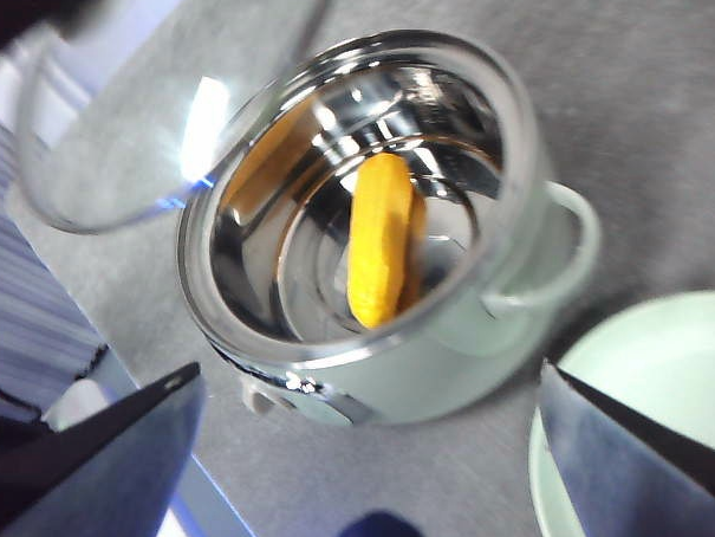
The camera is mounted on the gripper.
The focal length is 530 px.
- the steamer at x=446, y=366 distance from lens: 29.3 centimetres
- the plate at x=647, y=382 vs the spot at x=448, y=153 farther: The spot at x=448, y=153
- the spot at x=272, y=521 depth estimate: 39.4 centimetres
